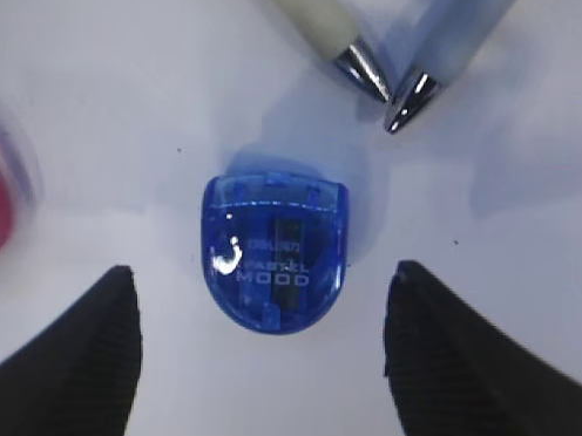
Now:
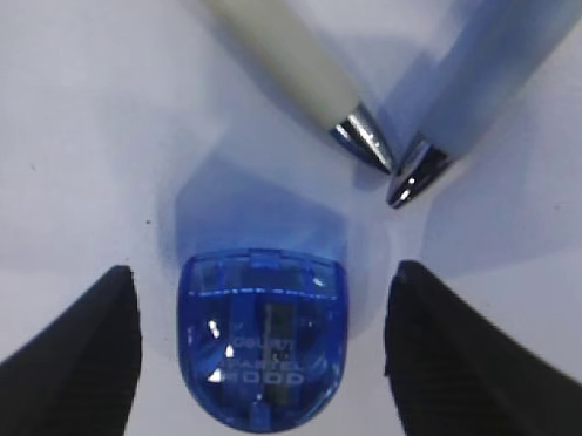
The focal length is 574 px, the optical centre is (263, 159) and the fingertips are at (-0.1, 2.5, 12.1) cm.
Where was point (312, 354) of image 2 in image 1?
[317, 263]
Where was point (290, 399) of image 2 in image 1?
[298, 303]
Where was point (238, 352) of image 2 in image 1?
[253, 253]
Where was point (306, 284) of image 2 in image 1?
[312, 198]
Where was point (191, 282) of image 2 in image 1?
[213, 196]
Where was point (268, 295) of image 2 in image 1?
[280, 208]
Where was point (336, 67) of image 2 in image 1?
[338, 2]
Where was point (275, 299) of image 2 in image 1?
[286, 214]
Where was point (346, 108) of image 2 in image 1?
[347, 38]
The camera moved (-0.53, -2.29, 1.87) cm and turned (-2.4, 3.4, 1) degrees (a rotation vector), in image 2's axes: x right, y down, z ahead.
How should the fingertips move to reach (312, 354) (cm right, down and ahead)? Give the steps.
In image 1: (317, 263)
Lens distortion: small
Without the rotation = (317, 263) rotated by (2.4, -3.4, -1) degrees = (284, 237)
Parallax in y = 237 − 354 = -117 px
Pixels from centre = 237 − 159 = 78 px
Depth = (focal length × move down − pixels from centre × move ahead) / parallax = (574 × (-2.29) − 78 × 1.87) / (-117) = (-1314.46 − 145.86) / (-117) = -1460.32 / (-117) = 12.5 cm
Right of the camera = (x − centre x) × depth / focal length = (312 − 263) × 12.5 / 574 = 1.1 cm
Down from the camera = (y − centre y) × depth / focal length = (354 − 159) × 12.5 / 574 = 4.2 cm
From the fingertips = (right, down, depth) − fingertips = (1.1, 4.2, 12.5) − (-0.1, 2.5, 12.1) = (1.2, 1.7, 0.4) cm
If I closed now, would that point be between the fingertips? maybe
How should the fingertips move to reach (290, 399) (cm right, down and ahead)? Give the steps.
In image 1: (298, 303)
Lens distortion: small
Without the rotation = (298, 303) rotated by (2.4, -3.4, -1) degrees = (266, 277)
Parallax in y = 277 − 399 = -122 px
Pixels from centre = 277 − 159 = 118 px
Depth = (focal length × move down − pixels from centre × move ahead) / parallax = (574 × (-2.29) − 118 × 1.87) / (-122) = (-1314.46 − 220.66) / (-122) = -1535.12 / (-122) = 12.6 cm
Right of the camera = (x − centre x) × depth / focal length = (290 − 263) × 12.6 / 574 = 0.6 cm
Down from the camera = (y − centre y) × depth / focal length = (399 − 159) × 12.6 / 574 = 5.3 cm
From the fingertips = (right, down, depth) − fingertips = (0.6, 5.3, 12.6) − (-0.1, 2.5, 12.1) = (0.7, 2.8, 0.5) cm
If I closed now, would that point be between the fingertips? no
